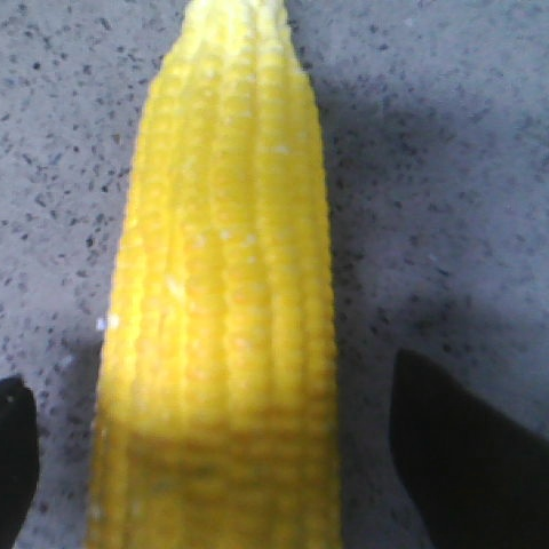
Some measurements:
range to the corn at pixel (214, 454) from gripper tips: 0.02 m.
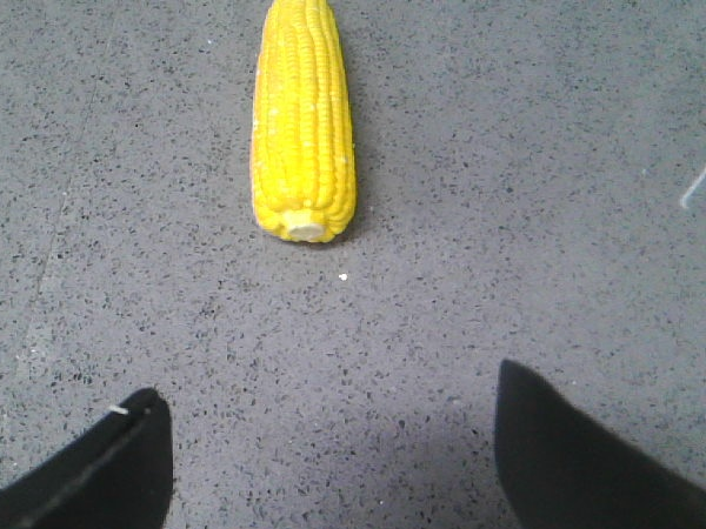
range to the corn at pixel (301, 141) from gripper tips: 0.18 m.
